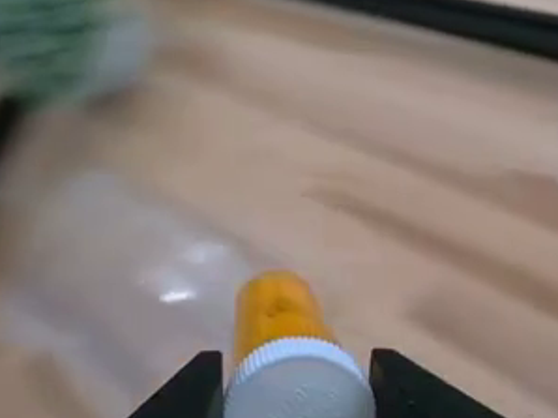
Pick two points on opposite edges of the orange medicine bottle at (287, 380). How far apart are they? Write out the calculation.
True size ≈ 2.1 cm
Endpoints: (231, 380), (367, 380)
Size in pixels = 367 − 231 = 136 px
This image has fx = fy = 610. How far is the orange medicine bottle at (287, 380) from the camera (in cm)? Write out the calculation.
Distance = focal length × true size / size in pixels = 610 × 2.1 / 136 = 9.4 cm
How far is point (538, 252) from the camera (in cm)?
34.7
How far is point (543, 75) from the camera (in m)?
0.375
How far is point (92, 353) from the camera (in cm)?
52.2
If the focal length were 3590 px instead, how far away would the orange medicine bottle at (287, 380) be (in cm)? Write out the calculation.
Distance = focal length × true size / size in pixels = 3590 × 2.1 / 136 = 55.4 cm
